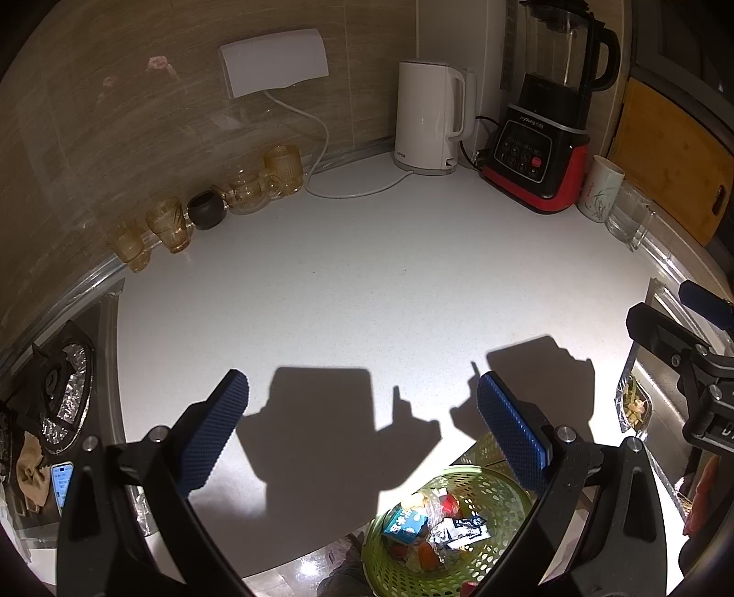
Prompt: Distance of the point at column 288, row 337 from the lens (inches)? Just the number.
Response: 12.5

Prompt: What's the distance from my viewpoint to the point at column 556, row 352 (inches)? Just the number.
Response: 11.2

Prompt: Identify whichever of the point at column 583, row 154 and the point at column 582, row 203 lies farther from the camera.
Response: point at column 582, row 203

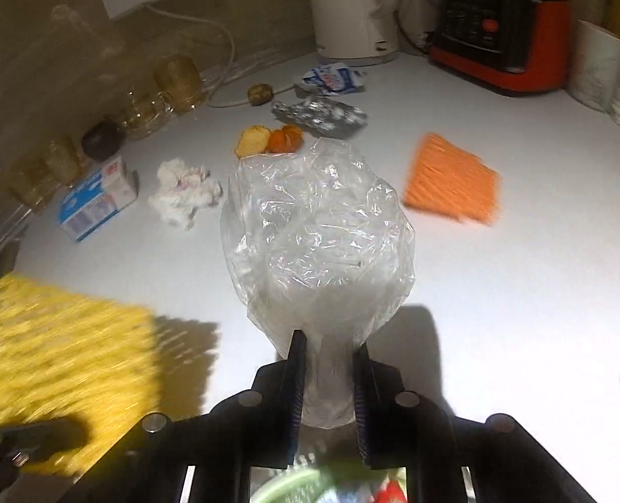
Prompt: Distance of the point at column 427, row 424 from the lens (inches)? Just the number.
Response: 2.5

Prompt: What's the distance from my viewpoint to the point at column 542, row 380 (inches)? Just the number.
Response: 5.4

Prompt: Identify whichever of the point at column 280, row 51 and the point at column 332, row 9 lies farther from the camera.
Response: point at column 280, row 51

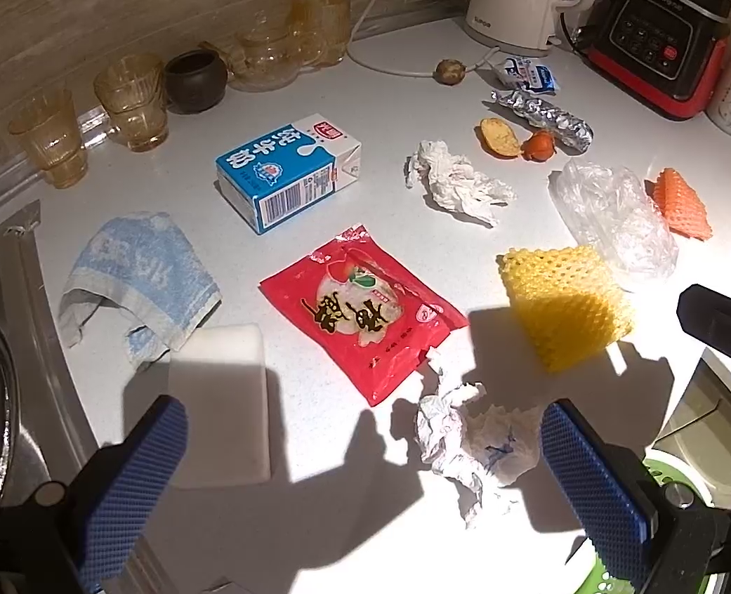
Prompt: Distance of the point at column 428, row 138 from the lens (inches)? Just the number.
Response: 16.9

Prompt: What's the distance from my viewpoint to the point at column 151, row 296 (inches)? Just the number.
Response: 11.2

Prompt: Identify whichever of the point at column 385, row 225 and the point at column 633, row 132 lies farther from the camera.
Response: point at column 633, row 132

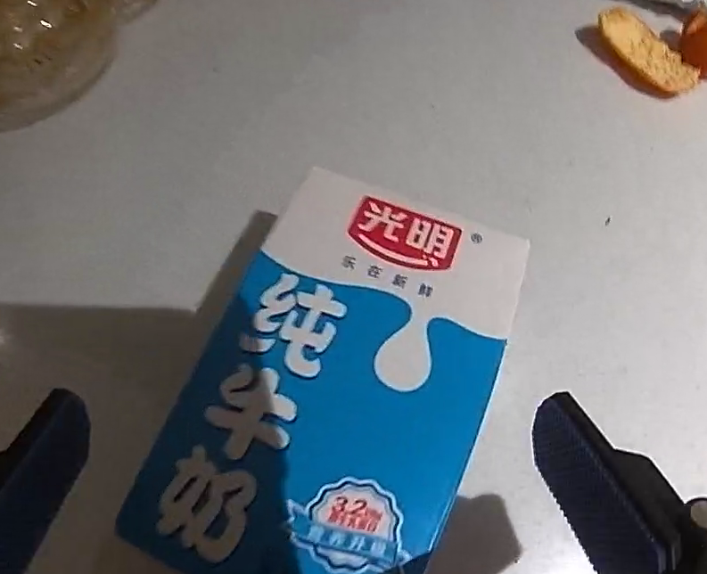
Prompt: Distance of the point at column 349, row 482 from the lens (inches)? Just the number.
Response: 4.3

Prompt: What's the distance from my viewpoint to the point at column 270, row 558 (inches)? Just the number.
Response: 4.0

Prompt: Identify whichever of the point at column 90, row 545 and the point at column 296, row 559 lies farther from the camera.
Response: point at column 90, row 545

